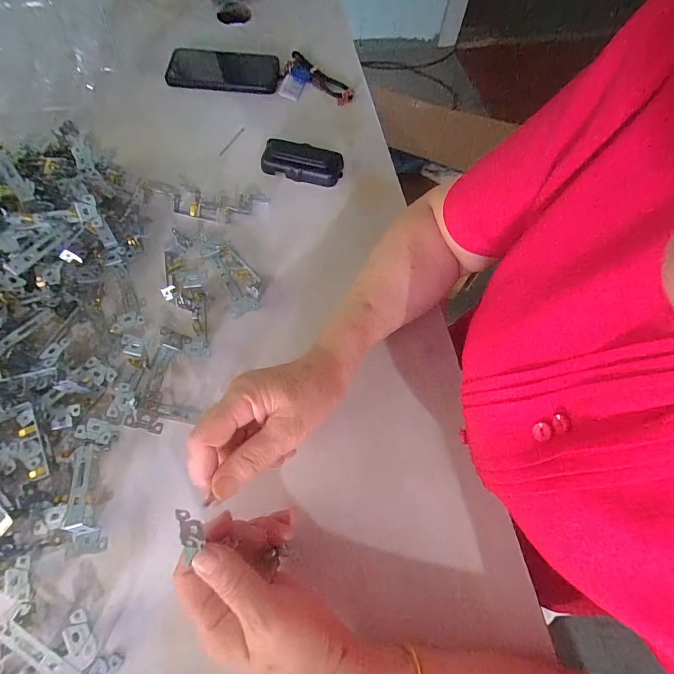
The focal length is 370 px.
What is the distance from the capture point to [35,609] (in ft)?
0.999

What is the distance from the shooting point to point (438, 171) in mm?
1043

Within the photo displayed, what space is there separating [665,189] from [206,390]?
380 millimetres

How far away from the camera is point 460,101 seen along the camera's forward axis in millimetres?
1331

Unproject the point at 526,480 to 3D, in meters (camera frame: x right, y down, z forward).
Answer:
(0.123, 0.093, 0.239)

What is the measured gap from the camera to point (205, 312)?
0.420 metres

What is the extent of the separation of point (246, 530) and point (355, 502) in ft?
0.373

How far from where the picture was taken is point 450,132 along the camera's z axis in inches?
53.90

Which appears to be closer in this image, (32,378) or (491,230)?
(491,230)

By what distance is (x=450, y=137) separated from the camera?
1385 mm

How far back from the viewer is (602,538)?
0.206 m

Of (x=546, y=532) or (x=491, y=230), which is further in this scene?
(x=491, y=230)

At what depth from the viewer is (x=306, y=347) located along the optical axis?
0.406m

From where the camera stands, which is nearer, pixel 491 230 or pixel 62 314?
pixel 491 230

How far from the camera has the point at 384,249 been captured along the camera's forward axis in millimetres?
379

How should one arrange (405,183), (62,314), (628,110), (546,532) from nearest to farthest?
(628,110), (546,532), (62,314), (405,183)

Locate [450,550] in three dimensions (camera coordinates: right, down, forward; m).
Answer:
(0.103, 0.195, 0.336)

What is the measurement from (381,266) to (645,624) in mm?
301

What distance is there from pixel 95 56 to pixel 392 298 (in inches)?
21.07

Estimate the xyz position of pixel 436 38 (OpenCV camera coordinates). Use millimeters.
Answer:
(570, -1720, 2116)

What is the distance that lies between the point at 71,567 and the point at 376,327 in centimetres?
34.0

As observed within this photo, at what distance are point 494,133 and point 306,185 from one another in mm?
1284

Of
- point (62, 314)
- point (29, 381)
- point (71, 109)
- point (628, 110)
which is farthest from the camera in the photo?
point (71, 109)
